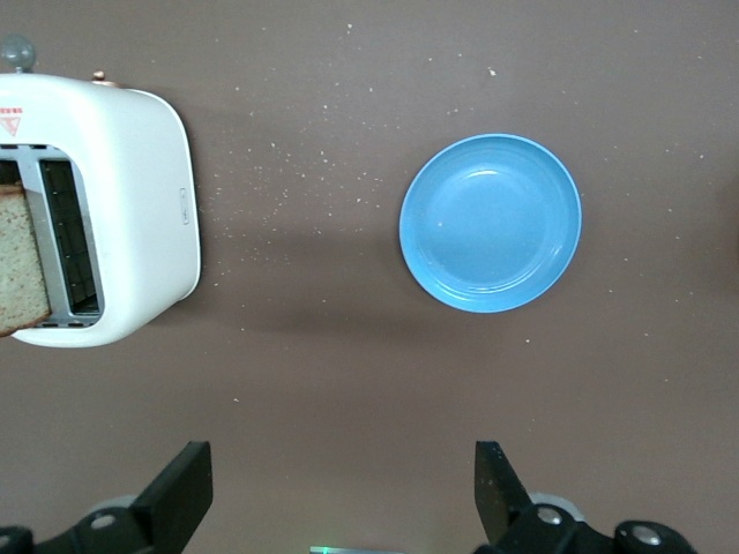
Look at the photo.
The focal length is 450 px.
(1) If someone wants the gripper to back off from the toaster, which way, left or right, should they move it in the camera's view?
(a) left
(b) right
Solution: (b)
(2) If I flick the toaster sideways toward whichever left-or-right border of the image is farthest, does it go left or right?
(a) right
(b) left
Solution: (a)
(3) Is the strip of image to the left of the plate located at (491, 214) narrower than the strip to its right?
(a) no
(b) yes
Solution: (a)
